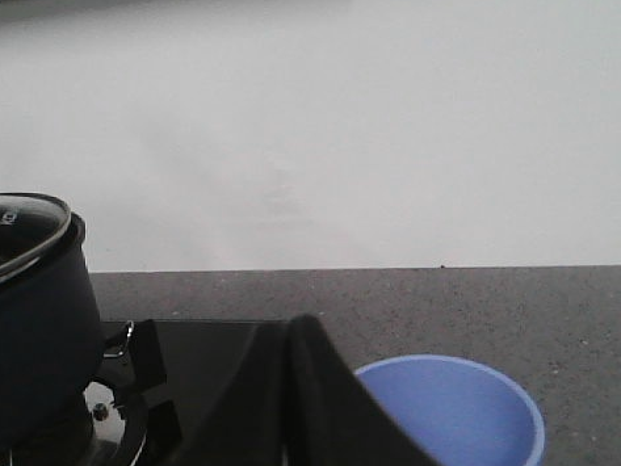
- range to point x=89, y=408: 427 mm
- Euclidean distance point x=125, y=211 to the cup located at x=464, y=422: 448 mm
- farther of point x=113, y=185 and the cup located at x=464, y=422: Point x=113, y=185
